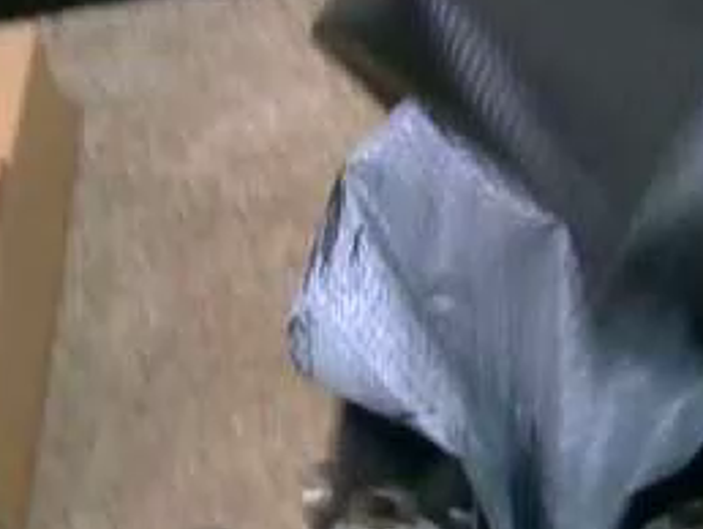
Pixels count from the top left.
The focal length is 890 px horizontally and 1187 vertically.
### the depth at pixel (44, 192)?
0.457 meters

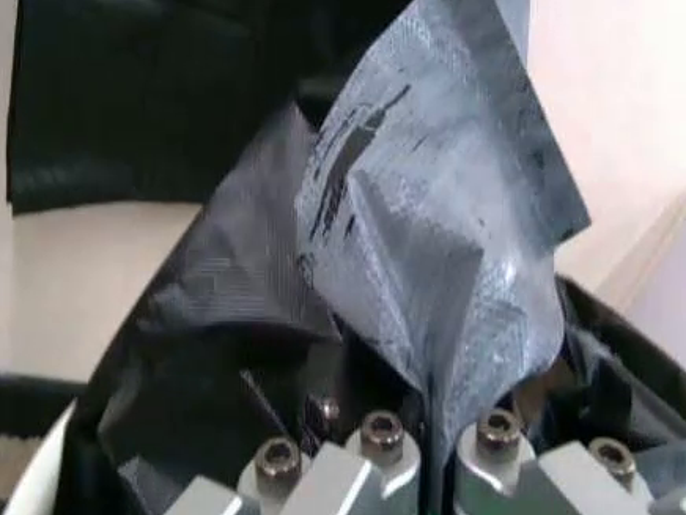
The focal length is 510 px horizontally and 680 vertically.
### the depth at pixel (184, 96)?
0.346 meters

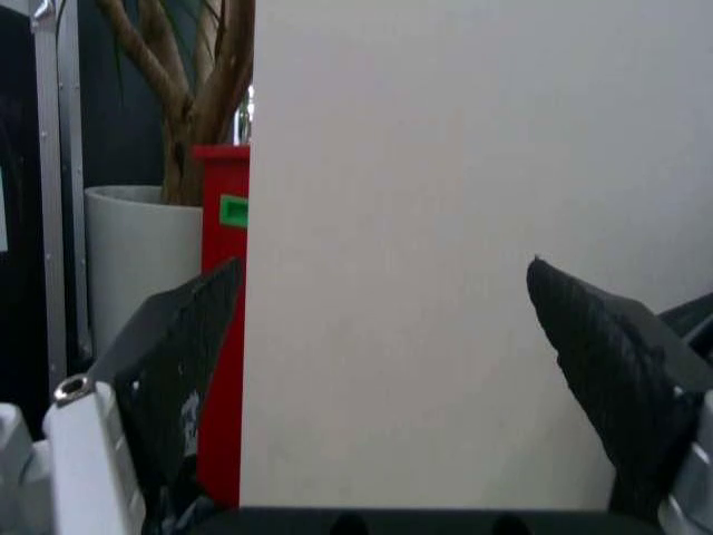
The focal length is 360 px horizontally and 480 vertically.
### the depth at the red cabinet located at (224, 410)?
0.630 meters

